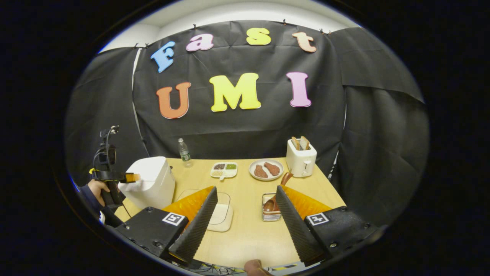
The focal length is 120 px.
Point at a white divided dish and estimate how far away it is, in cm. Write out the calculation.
Pixel: (224, 170)
Edges: (210, 171), (237, 171)
Apparent span = 237 - 210 = 27 px
Physical span ~ 16.3 cm
Depth = focal length * physical span / apparent span = 120 * 16.3 / 27 = 72.4 cm
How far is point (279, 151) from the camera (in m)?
0.942
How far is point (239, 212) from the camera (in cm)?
41.9
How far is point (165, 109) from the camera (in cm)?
80.1
